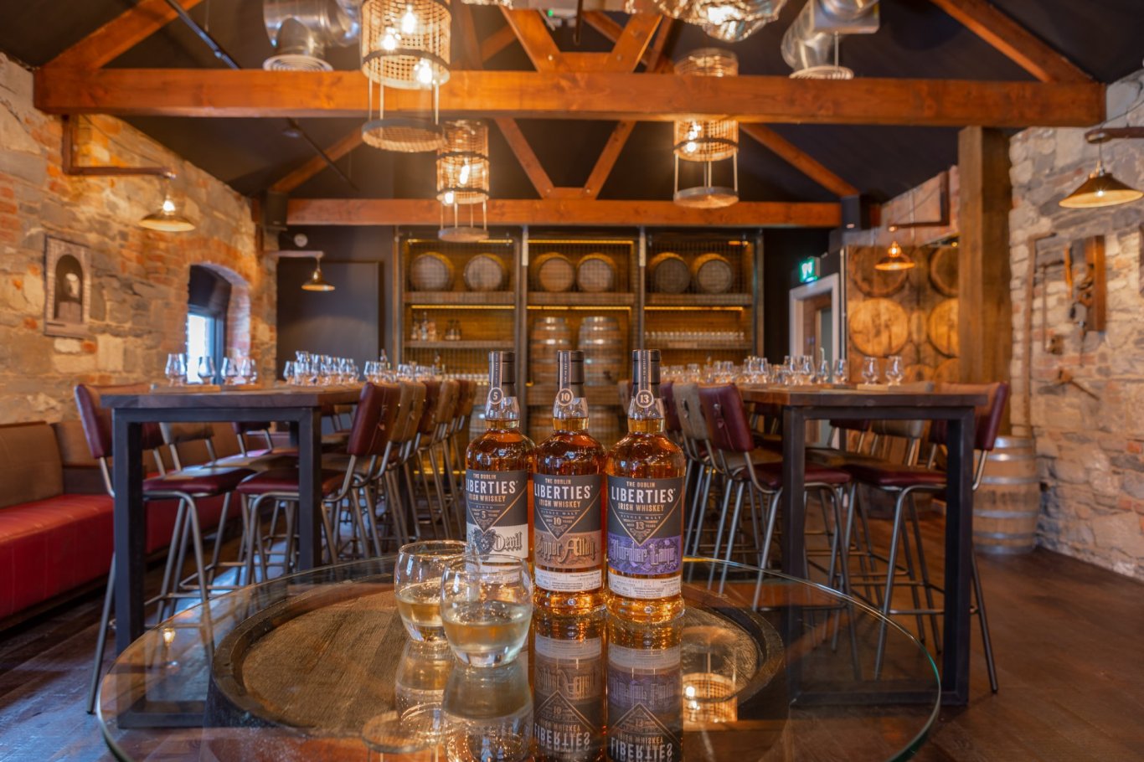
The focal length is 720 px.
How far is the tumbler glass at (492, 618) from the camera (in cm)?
76.2
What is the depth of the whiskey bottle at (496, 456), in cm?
95.0
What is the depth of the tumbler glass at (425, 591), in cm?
85.1
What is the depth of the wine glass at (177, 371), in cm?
314.6
